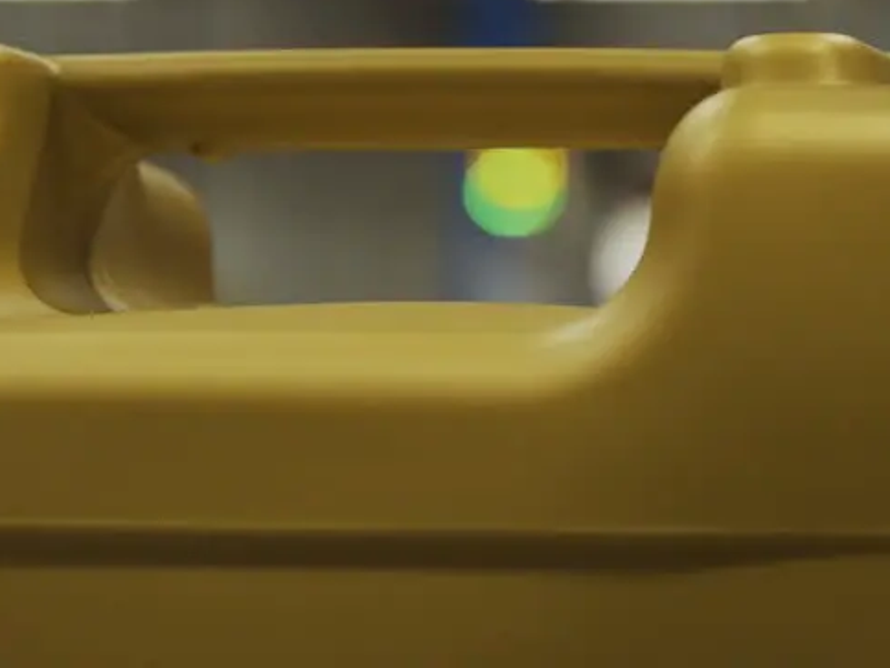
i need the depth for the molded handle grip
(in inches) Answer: 24.1
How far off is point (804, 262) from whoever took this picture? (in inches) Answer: 19.6
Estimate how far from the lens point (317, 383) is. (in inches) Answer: 19.9
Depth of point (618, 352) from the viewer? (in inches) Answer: 19.7
